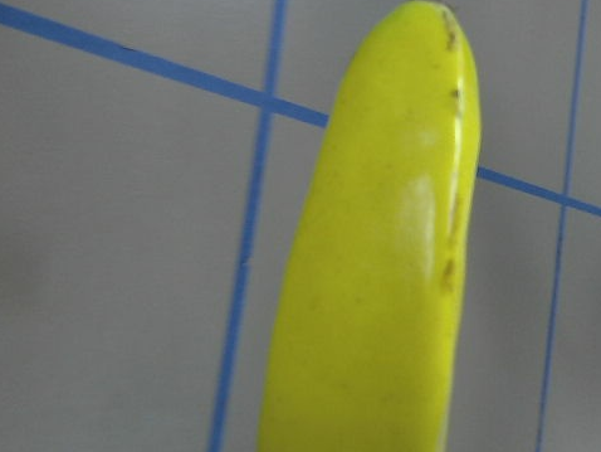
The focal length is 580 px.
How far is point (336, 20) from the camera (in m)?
0.412
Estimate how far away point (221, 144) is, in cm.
35.6
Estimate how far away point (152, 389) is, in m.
0.332
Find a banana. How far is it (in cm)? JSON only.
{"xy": [360, 368], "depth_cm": 10.5}
